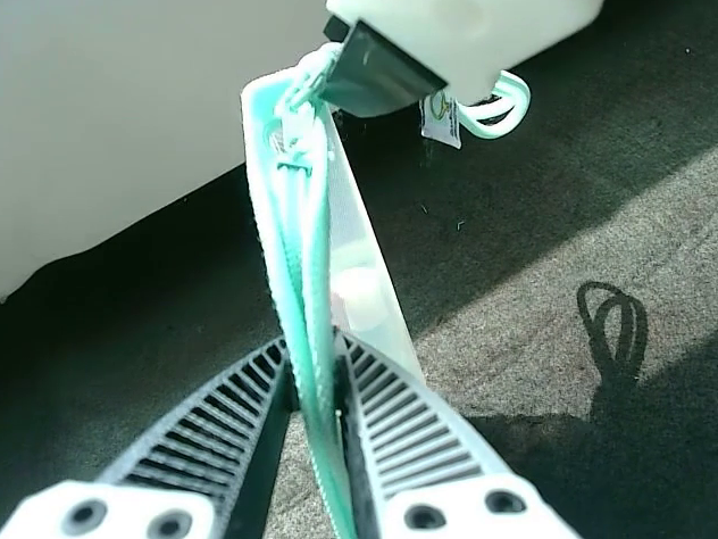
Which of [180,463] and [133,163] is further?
[133,163]

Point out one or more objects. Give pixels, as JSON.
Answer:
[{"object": "small tag", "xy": [441, 116]}, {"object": "small pale block", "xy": [358, 295]}]

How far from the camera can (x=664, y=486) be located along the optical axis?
27.0 centimetres

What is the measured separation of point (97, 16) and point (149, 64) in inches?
1.87

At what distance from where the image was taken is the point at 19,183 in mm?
418

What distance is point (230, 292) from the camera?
41.2cm

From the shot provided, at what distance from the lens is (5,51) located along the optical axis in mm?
350

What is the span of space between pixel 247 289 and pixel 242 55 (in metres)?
0.191

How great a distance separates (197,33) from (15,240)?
0.795ft

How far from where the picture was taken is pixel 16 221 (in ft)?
1.443

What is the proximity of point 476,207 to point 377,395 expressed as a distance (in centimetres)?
31.9

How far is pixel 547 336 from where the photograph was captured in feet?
1.090

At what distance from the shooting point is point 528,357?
1.073 feet

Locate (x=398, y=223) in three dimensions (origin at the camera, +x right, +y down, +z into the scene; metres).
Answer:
(0.032, -0.037, 0.413)

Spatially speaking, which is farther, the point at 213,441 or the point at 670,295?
the point at 670,295

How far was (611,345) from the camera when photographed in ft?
1.049

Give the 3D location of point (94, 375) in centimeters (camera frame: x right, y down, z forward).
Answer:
(-20.1, 8.1, 39.2)

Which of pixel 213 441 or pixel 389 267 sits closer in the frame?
pixel 213 441
